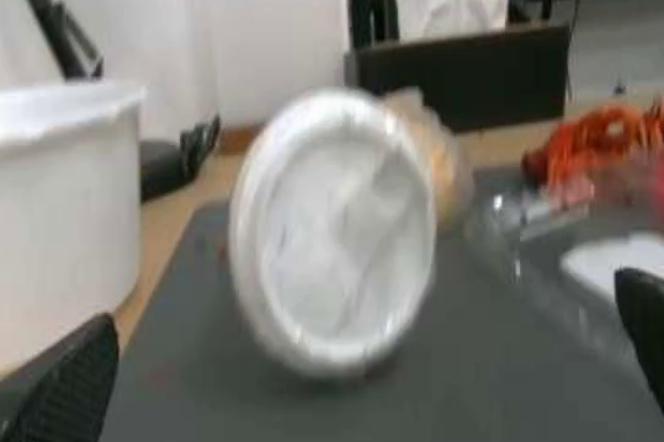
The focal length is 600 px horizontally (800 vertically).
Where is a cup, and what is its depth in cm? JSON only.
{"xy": [334, 233], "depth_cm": 23.3}
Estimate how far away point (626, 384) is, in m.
0.224
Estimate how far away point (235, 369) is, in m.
0.273
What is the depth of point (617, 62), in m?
2.691
